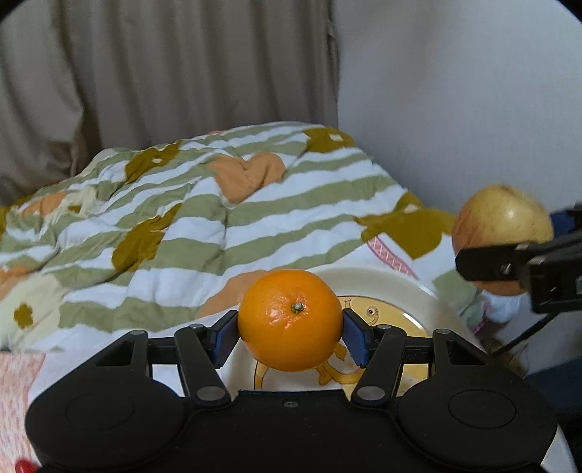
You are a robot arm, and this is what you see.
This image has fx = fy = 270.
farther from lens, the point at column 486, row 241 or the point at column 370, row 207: point at column 370, row 207
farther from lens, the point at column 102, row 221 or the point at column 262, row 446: point at column 102, row 221
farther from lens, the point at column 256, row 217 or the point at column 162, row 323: point at column 256, row 217
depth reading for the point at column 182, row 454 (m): 0.040
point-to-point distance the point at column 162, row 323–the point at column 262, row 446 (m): 0.446
